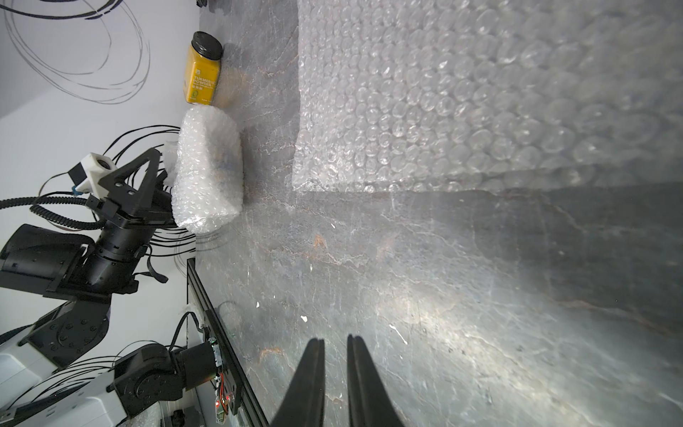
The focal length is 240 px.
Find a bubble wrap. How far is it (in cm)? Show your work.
Position in the image: (207, 184)
Edge pixels: (204, 233), (214, 107)
Size in the image = √((214 - 204)² + (233 - 107)²) = 126 px
True size ≈ 15.4 cm
Depth = focal length · true size / size in the image = 240 · 15.4 / 126 = 29.3 cm
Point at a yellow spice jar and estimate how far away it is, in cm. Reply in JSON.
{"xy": [205, 52], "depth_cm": 37.3}
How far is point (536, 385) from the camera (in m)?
0.107
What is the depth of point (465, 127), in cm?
12.4
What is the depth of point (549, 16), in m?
0.098
